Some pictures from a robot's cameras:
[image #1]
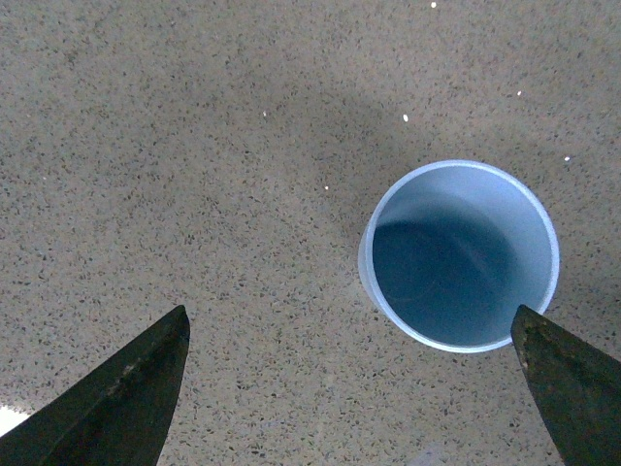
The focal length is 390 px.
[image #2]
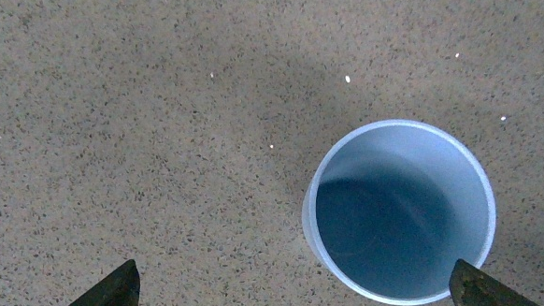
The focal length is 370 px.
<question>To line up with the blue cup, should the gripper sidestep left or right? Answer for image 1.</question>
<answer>right</answer>
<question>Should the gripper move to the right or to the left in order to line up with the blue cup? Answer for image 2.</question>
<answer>right</answer>
